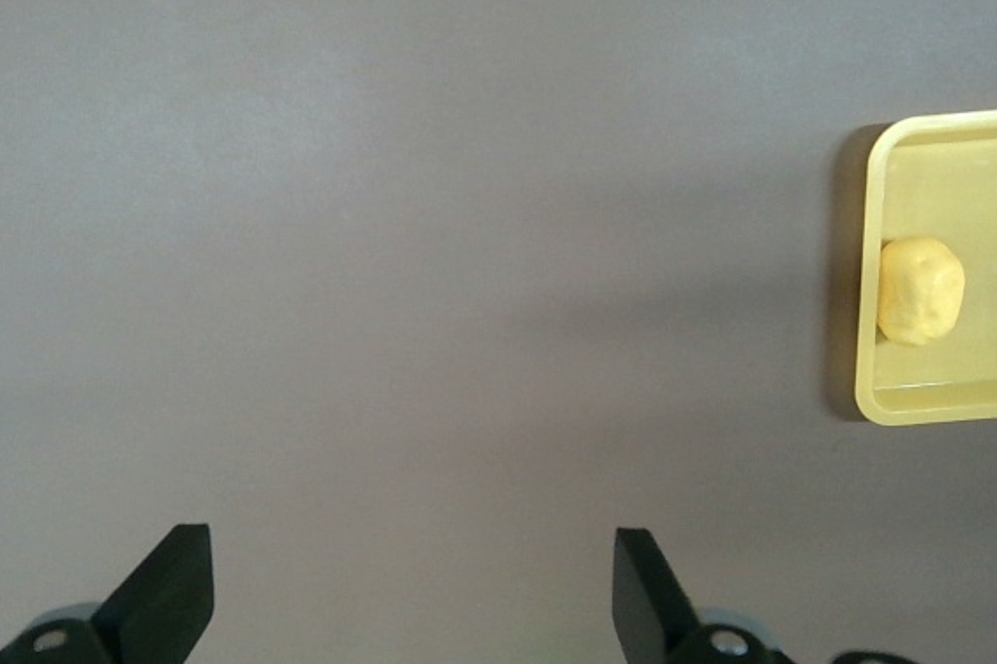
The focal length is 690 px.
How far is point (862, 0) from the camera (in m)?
0.53
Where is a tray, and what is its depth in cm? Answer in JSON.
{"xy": [946, 166], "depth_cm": 56.5}
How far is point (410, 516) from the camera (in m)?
0.62
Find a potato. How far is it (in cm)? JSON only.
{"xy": [920, 288], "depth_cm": 55.0}
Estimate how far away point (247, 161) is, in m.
0.56
